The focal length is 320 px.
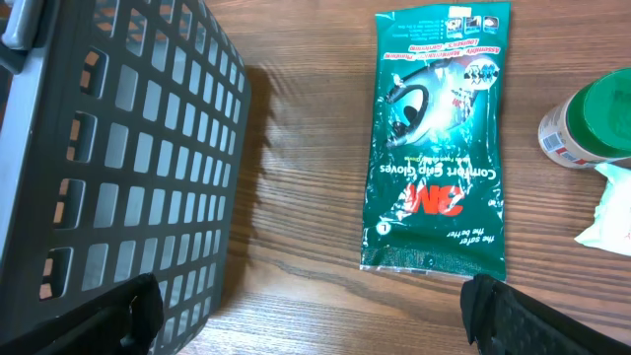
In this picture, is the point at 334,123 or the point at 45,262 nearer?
the point at 45,262

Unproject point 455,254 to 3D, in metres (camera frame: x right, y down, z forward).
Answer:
(0.140, 0.077, 0.321)

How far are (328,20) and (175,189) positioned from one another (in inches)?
11.25

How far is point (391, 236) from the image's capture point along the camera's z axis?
13.34 inches

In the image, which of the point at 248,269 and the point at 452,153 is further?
the point at 248,269

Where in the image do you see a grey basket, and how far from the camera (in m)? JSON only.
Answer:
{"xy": [117, 148], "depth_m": 0.191}

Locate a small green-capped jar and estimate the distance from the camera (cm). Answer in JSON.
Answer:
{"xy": [592, 124], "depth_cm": 24.4}

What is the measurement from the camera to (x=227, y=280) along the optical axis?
395 millimetres

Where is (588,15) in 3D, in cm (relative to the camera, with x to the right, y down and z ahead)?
(28.2, -16.9, 32.9)

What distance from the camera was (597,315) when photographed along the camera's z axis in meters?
0.298

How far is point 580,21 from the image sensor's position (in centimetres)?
33.0

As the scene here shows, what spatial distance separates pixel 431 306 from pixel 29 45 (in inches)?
14.50

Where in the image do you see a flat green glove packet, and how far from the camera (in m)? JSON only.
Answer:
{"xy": [440, 138], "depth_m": 0.335}

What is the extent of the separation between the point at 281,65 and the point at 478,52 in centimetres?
22.9

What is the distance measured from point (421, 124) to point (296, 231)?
0.186m

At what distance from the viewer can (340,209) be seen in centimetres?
37.0

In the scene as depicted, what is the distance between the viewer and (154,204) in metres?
0.233

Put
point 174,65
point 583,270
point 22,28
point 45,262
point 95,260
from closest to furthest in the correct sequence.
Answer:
point 22,28 < point 45,262 < point 95,260 < point 174,65 < point 583,270

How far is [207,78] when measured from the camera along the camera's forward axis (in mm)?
290

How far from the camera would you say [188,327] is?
0.307 meters
